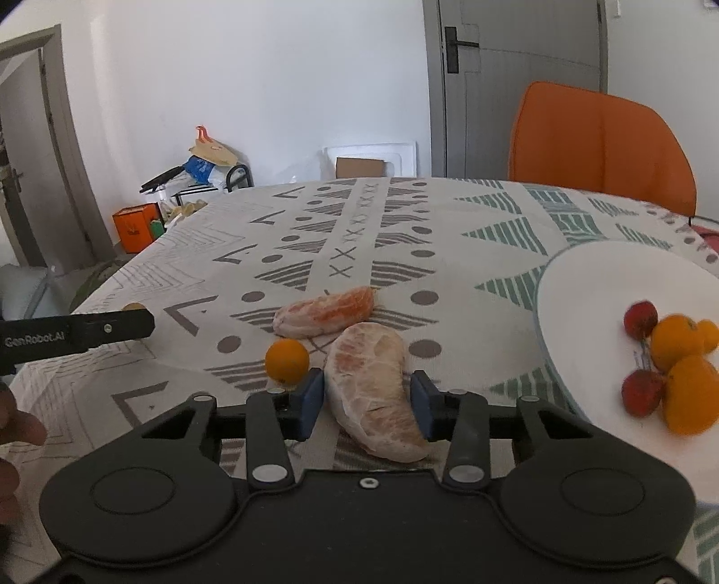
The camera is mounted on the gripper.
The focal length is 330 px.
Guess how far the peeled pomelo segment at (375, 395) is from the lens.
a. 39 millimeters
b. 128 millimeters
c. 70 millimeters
b
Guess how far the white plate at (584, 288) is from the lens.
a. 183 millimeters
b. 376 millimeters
a
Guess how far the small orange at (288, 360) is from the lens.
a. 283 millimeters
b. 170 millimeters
b
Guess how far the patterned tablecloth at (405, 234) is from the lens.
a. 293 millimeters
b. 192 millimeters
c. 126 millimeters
a
